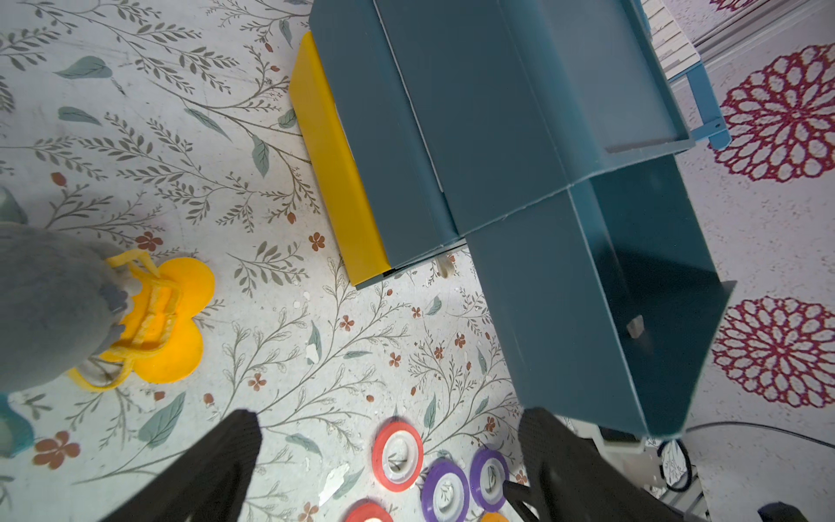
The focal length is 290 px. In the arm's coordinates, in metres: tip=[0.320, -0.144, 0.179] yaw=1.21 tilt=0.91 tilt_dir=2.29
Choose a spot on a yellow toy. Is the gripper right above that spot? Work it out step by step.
Yellow toy: at (158, 349)
Going straight down, the gripper lands at: (286, 384)
Offset right in the picture ≈ -0.086 m
Offset up in the picture ≈ 0.025 m
Picture right, in the arm's axes = (cos(yaw), sin(yaw)) = (cos(1.21), sin(1.21)) = (0.353, 0.936)
Picture up, in the arm's axes = (-sin(yaw), cos(yaw)) = (-0.936, 0.353)
Move = offset right × picture right + offset up × picture up = -0.086 × (0.353, 0.936) + 0.025 × (-0.936, 0.353) = (-0.054, -0.072) m
Target = tip + move = (0.320, -0.144) + (-0.054, -0.072) = (0.266, -0.216) m
Length of the move = √((-0.054)² + (-0.072)²) = 0.090 m
Lined up (within 0.02 m)? 0.090 ≥ 0.02, so no
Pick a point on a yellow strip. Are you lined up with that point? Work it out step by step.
Yellow strip: at (335, 167)
Going straight down, the gripper lands at: (286, 384)
Offset right in the picture ≈ 0.013 m
Offset up in the picture ≈ 0.165 m
Picture right, in the arm's axes = (cos(yaw), sin(yaw)) = (cos(1.21), sin(1.21)) = (0.353, 0.936)
Picture up, in the arm's axes = (-sin(yaw), cos(yaw)) = (-0.936, 0.353)
Move = offset right × picture right + offset up × picture up = 0.013 × (0.353, 0.936) + 0.165 × (-0.936, 0.353) = (-0.150, 0.070) m
Target = tip + move = (0.320, -0.144) + (-0.150, 0.070) = (0.170, -0.074) m
Length of the move = √((-0.150)² + 0.070²) = 0.166 m
Lined up (within 0.02 m)? 0.166 ≥ 0.02, so no
